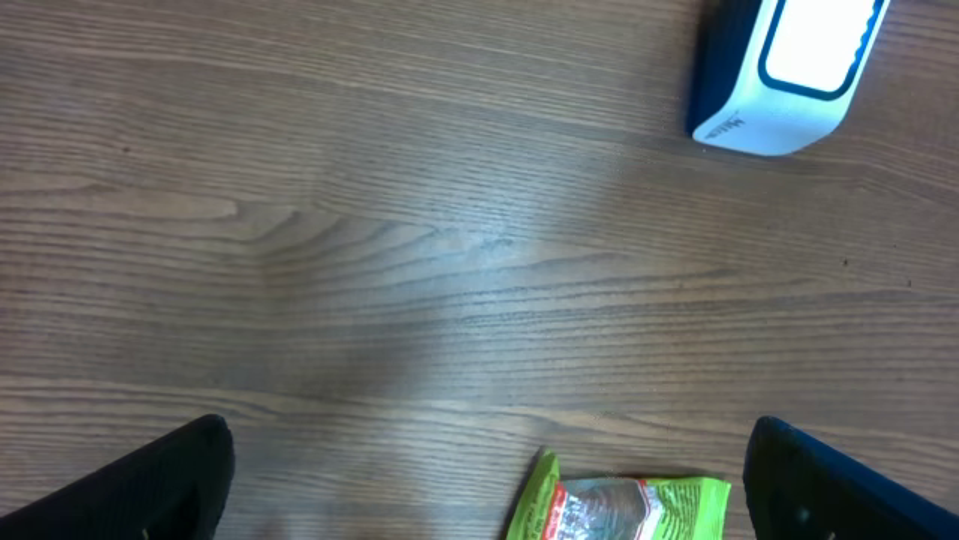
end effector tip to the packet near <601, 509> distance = 0.32 m
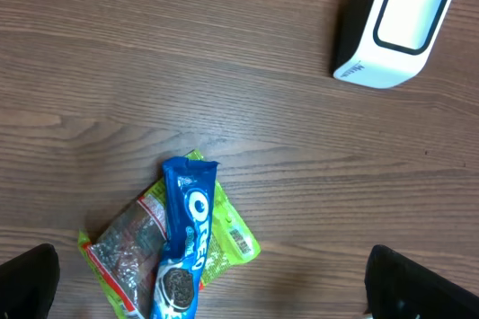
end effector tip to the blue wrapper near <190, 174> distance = 0.19 m
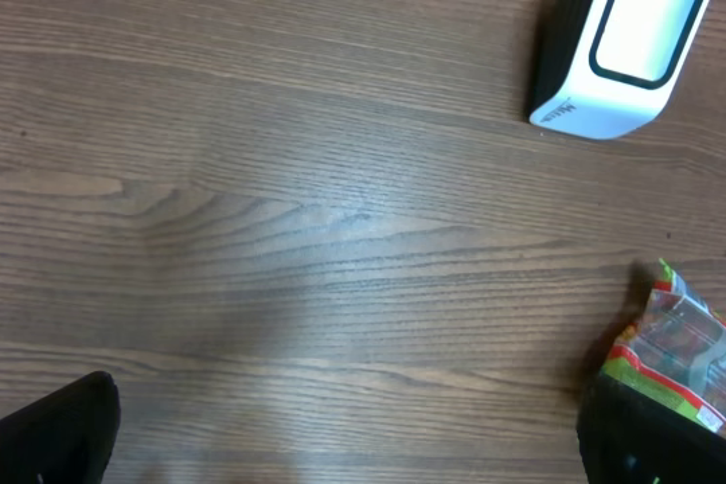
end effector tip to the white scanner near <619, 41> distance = 0.35 m
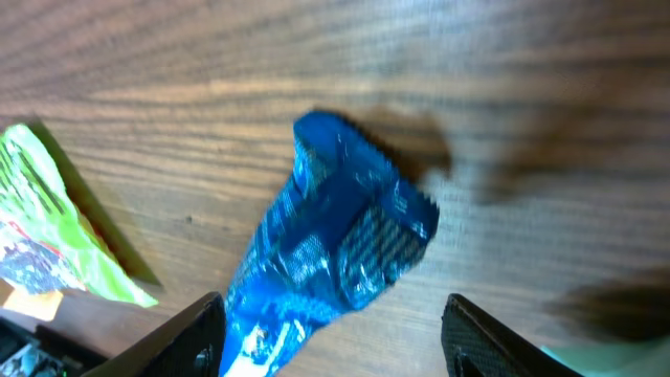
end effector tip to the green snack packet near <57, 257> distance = 0.26 m
